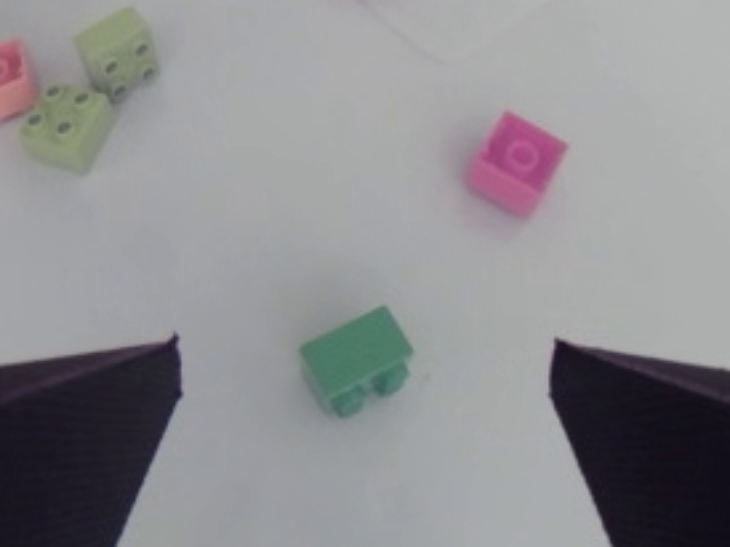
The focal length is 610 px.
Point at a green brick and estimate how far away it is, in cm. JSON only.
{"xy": [361, 364], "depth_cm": 18.3}
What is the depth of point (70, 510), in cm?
6.3
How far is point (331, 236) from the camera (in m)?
0.239
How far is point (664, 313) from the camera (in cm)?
23.4
